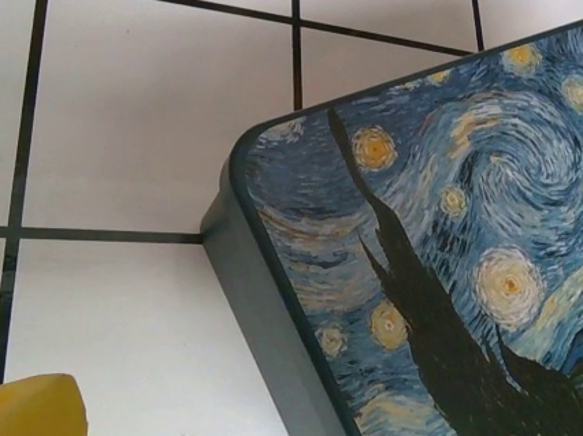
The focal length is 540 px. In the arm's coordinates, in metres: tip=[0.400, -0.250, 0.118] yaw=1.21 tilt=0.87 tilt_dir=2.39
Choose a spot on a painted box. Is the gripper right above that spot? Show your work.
Painted box: at (481, 254)
Going straight down, the gripper lands at: (222, 392)
Gap right in the picture ≈ 0.054 m
Gap up in the picture ≈ 0.038 m
Picture right, in the arm's axes = (cos(yaw), sin(yaw)) = (cos(1.21), sin(1.21)) = (0.353, 0.936)
Picture up, in the arm's axes = (-sin(yaw), cos(yaw)) = (-0.936, 0.353)
Move = gap right * picture right + gap up * picture up = 0.054 * (0.353, 0.936) + 0.038 * (-0.936, 0.353) = (-0.017, 0.064) m
New position = tip + move = (0.400, -0.250) + (-0.017, 0.064) = (0.383, -0.186) m
Distance to move = sqrt((-0.017)^2 + 0.064^2) = 0.066 m
Lined up (within 0.02 m)? 0.066 >= 0.02, so no
